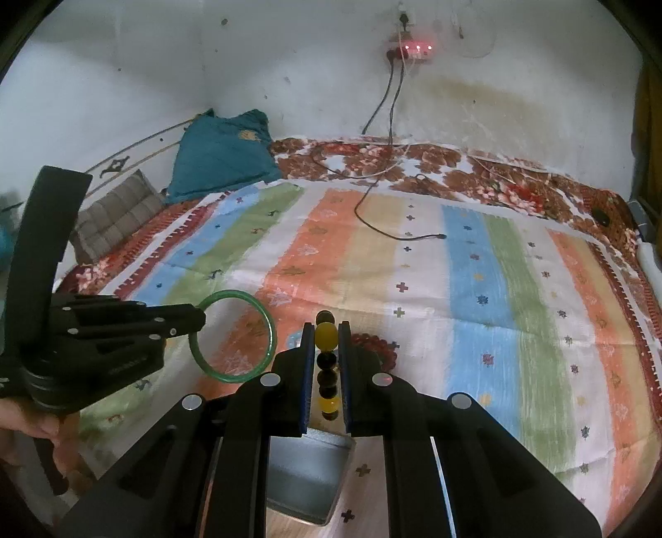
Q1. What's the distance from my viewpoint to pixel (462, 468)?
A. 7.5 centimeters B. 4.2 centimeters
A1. B. 4.2 centimeters

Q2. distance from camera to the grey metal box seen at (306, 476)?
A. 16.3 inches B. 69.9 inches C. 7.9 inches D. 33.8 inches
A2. C. 7.9 inches

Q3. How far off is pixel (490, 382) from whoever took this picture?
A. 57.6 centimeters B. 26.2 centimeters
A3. B. 26.2 centimeters

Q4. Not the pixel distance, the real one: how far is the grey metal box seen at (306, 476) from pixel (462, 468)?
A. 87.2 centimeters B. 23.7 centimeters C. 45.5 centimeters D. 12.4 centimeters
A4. B. 23.7 centimeters

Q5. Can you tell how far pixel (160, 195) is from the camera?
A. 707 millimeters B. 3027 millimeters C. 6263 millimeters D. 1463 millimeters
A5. A. 707 millimeters

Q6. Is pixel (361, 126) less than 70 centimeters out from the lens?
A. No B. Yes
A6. A. No

